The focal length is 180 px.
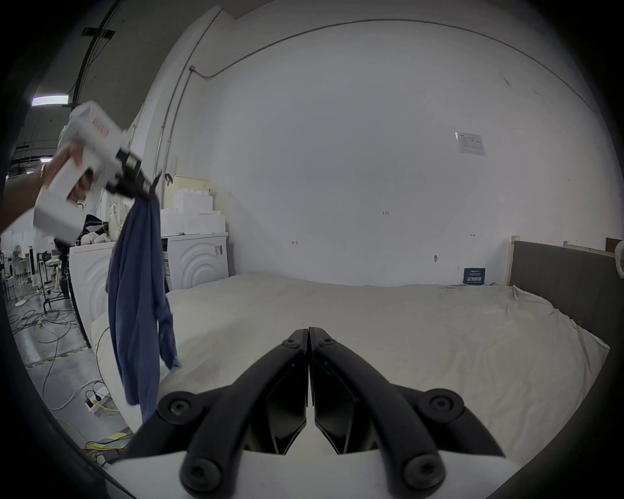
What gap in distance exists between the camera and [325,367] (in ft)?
0.24

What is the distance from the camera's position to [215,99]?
1587mm

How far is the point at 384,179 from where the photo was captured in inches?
42.62

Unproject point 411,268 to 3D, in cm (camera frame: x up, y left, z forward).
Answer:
(-11.7, -63.7, 107.3)

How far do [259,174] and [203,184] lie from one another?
54.0 centimetres

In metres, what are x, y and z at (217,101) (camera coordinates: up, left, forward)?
(1.812, 1.158, 1.573)

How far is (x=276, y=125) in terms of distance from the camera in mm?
1322

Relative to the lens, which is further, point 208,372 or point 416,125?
point 416,125

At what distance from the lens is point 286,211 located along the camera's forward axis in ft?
4.46

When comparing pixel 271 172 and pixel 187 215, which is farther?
pixel 271 172

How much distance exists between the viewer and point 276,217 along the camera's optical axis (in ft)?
4.59

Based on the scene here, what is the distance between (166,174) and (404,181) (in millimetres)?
1846

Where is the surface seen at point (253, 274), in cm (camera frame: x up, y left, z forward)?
(-19.2, 45.5, 138.5)

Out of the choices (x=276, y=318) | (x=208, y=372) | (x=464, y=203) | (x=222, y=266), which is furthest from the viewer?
(x=222, y=266)

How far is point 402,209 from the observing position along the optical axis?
1.06 m

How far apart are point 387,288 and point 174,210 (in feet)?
4.87

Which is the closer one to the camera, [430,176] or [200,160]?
[430,176]

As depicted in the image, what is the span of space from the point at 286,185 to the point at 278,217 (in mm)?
257

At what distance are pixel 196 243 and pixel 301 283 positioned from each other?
31.66 inches

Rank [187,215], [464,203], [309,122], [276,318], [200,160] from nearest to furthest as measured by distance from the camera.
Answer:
[276,318], [464,203], [187,215], [309,122], [200,160]

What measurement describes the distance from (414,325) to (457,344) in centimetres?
18.7

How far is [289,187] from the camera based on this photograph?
1.33 metres

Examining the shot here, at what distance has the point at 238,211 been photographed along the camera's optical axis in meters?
1.54
